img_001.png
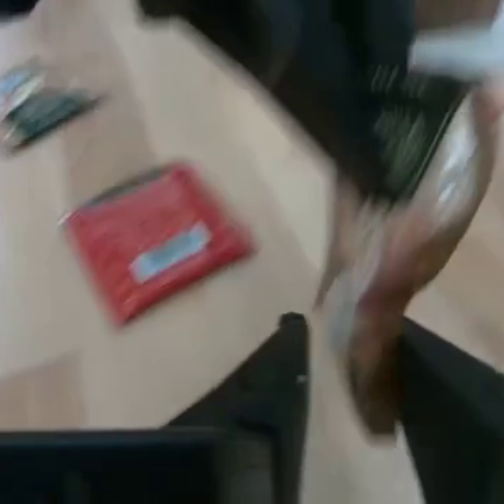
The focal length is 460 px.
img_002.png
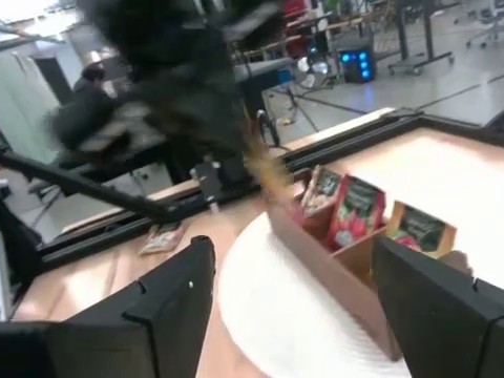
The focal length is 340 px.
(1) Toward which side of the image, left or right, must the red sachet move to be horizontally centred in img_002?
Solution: Left
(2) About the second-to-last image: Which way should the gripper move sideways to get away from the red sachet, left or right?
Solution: Right
